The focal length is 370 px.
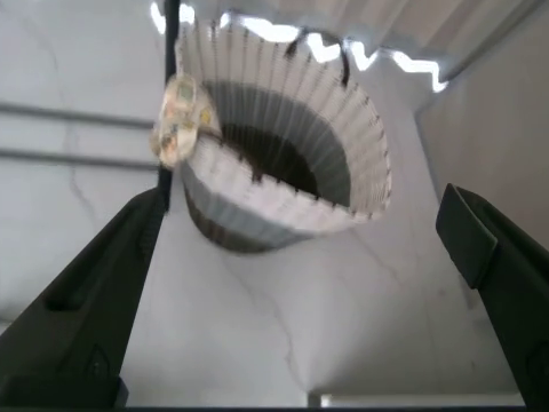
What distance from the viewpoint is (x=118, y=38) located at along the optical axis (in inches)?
48.38

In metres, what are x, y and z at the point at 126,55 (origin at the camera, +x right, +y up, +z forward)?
(-0.487, 0.494, 1.213)

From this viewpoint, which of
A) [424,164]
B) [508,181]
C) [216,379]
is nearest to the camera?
[216,379]

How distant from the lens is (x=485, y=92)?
121.7 cm

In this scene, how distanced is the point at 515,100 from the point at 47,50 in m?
1.442

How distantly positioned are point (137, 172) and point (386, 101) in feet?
3.193

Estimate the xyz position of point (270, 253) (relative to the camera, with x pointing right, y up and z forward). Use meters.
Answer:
(-0.012, -0.136, 1.065)

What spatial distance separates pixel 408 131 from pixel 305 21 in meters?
0.580

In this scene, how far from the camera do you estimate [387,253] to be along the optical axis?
1171 millimetres

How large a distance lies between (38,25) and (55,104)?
1.018ft

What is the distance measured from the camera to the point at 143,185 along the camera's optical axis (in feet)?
3.407

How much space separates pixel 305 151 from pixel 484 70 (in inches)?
29.09

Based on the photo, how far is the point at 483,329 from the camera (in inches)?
45.44

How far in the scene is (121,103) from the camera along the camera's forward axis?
44.66 inches

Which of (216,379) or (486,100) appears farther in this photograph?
(486,100)

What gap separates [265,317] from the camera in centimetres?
99.2

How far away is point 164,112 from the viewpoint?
0.592 meters

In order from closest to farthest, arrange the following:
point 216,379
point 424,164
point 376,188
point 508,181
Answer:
point 376,188 < point 216,379 < point 508,181 < point 424,164

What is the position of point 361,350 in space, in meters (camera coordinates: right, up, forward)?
(0.242, -0.402, 1.025)

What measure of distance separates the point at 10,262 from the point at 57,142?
1.143 ft

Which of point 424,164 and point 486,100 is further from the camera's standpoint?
point 424,164

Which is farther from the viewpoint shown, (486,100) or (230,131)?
(486,100)

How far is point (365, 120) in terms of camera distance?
78.6 centimetres
